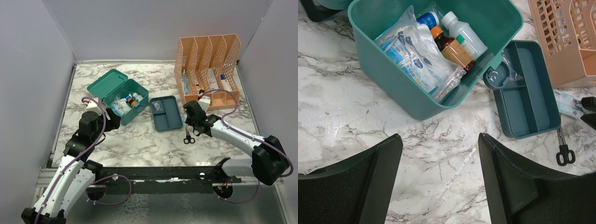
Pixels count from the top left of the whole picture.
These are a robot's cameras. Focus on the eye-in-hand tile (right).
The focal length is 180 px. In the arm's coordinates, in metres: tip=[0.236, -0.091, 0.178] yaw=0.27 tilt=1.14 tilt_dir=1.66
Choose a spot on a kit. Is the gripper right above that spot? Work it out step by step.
Kit: at (391, 93)
Where the gripper would land: (406, 147)
Gap right in the picture ≈ -0.031 m
Gap up in the picture ≈ 0.079 m
Picture right, in the arm's axes = (cos(yaw), sin(yaw)) = (cos(0.27), sin(0.27)) = (0.964, 0.267)
Picture up, in the arm's axes = (-sin(yaw), cos(yaw)) = (-0.267, 0.964)
Move = gap right × picture right + gap up × picture up = -0.031 × (0.964, 0.267) + 0.079 × (-0.267, 0.964) = (-0.051, 0.068) m
Target = tip + move = (0.236, -0.091) + (-0.051, 0.068) = (0.185, -0.023) m
Length of the move = √((-0.051)² + 0.068²) = 0.085 m
Lined up (within 0.02 m)? 0.085 ≥ 0.02, so no
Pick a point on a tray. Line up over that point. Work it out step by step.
Tray: at (531, 98)
Where the gripper would land: (406, 147)
Gap right in the picture ≈ 0.286 m
Gap up in the picture ≈ 0.118 m
Picture right, in the arm's axes = (cos(yaw), sin(yaw)) = (cos(0.27), sin(0.27)) = (0.964, 0.267)
Picture up, in the arm's axes = (-sin(yaw), cos(yaw)) = (-0.267, 0.964)
Move = gap right × picture right + gap up × picture up = 0.286 × (0.964, 0.267) + 0.118 × (-0.267, 0.964) = (0.244, 0.190) m
Target = tip + move = (0.236, -0.091) + (0.244, 0.190) = (0.480, 0.099) m
Length of the move = √(0.244² + 0.190²) = 0.309 m
Lined up to begin with (within 0.02 m)? 0.309 ≥ 0.02, so no
